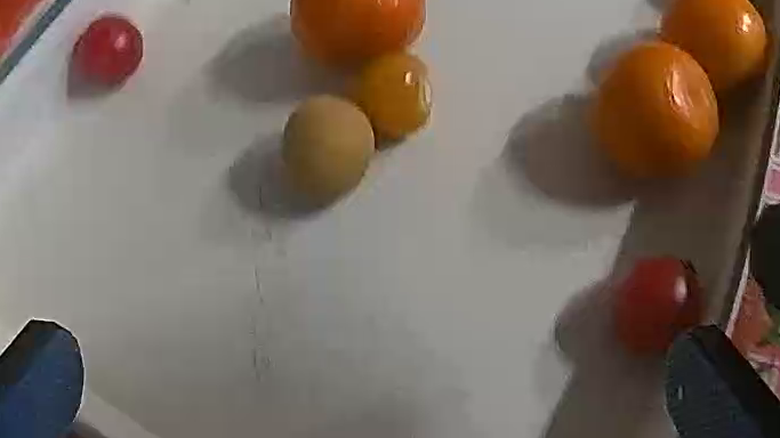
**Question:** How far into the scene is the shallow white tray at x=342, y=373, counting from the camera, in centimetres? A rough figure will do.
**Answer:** 17 cm

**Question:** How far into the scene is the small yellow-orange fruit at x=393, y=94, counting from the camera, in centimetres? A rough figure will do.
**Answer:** 20 cm

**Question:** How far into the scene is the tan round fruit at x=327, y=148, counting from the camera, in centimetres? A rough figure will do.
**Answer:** 18 cm

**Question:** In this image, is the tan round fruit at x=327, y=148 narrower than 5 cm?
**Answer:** Yes

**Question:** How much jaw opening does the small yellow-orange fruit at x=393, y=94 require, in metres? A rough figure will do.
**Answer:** 0.02 m

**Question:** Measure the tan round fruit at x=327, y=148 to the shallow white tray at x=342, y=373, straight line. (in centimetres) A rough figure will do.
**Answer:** 6 cm

